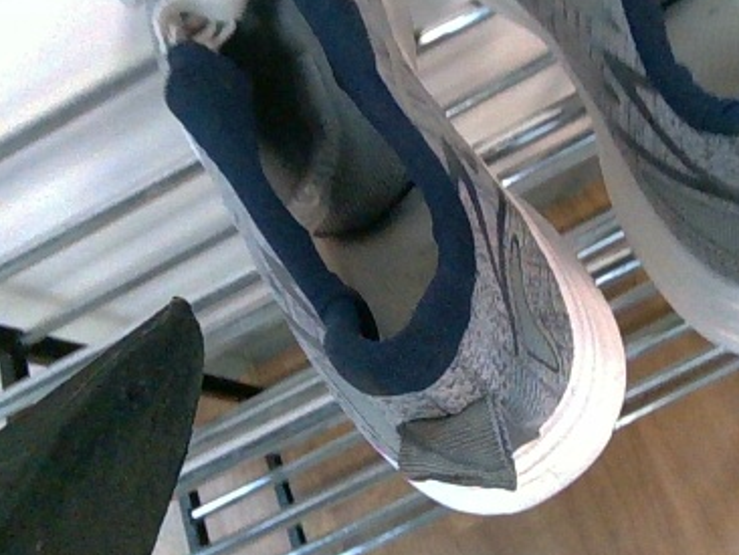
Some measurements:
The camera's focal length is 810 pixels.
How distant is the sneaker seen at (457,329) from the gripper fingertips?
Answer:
5.7 cm.
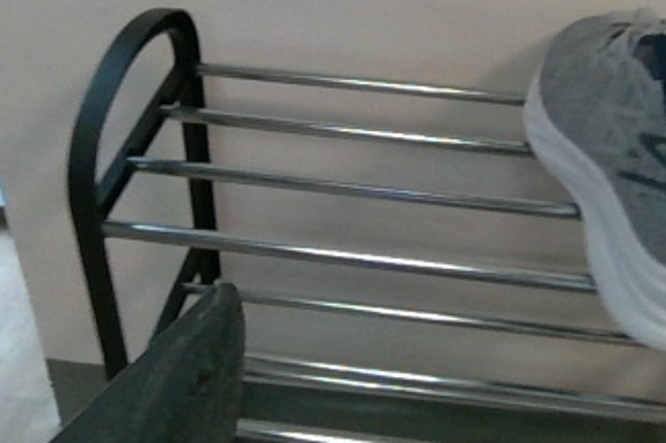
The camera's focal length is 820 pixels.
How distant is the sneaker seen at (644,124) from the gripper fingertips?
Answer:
29.7 cm.
